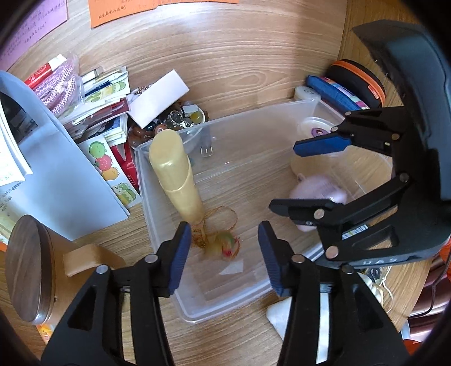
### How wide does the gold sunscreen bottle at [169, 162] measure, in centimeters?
2.5

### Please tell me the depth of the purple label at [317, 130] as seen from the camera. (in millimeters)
182

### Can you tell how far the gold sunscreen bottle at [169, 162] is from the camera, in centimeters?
10.5

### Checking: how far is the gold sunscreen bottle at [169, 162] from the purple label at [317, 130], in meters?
0.172

